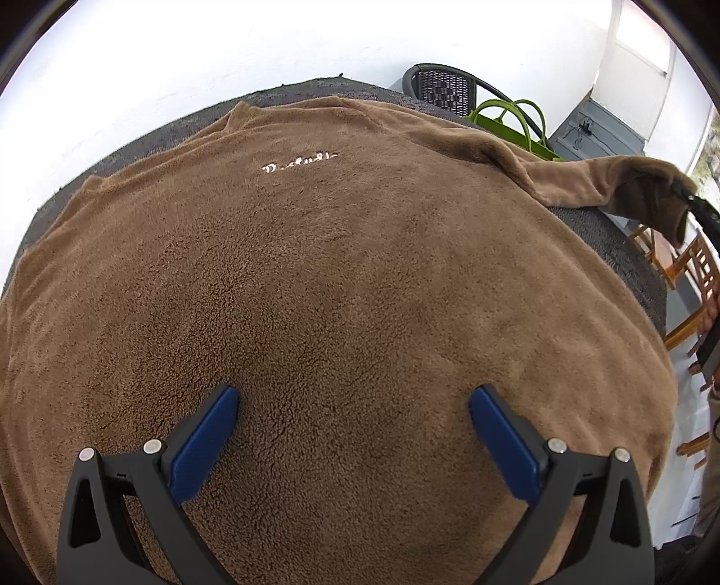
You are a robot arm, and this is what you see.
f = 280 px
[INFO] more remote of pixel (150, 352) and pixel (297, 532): Pixel (150, 352)
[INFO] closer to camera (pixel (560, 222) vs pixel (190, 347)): Pixel (190, 347)
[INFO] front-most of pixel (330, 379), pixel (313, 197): Pixel (330, 379)
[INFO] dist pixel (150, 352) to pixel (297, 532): 0.107 m
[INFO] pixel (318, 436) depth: 0.099 m
